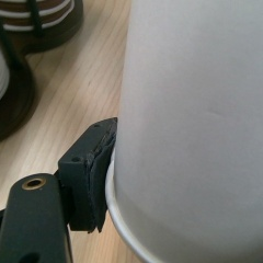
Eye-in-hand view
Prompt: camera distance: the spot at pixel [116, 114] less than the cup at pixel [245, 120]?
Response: no

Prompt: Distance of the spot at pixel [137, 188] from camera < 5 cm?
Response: no

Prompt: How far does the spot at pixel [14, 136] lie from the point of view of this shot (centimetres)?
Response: 19.0 cm

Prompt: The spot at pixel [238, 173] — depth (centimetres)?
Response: 5.0 cm

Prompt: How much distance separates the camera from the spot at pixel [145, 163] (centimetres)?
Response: 6.1 cm

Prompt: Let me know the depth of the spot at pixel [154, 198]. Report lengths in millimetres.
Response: 63 mm

